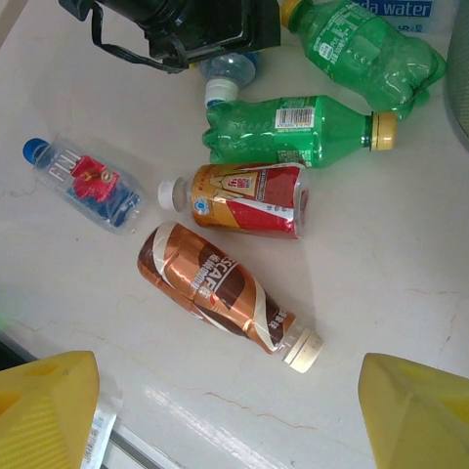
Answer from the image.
the move, not forward, that aims the claw at the green bottle located at (x=311, y=131)? A rough figure will do.
=> Move 7 cm right and 1 cm up.
How far to the side of the end effector does the small blue-capped bottle located at (x=99, y=188) lie? A rough figure will do.
=> It comes to 13 cm left.
How deep is the brown bottle located at (x=196, y=274) relative to the fingertips, in the gripper's pointing direction? A rough figure will do.
=> 19 cm or so.
Measured only along the gripper's pointing direction, how far away from the fingertips is the small blue-capped bottle located at (x=99, y=188)? A rough figure will do.
=> Still 28 cm.
In gripper-forward terms, how far away is the green bottle located at (x=311, y=131) from the tips? A rough figure will do.
=> Approx. 24 cm.
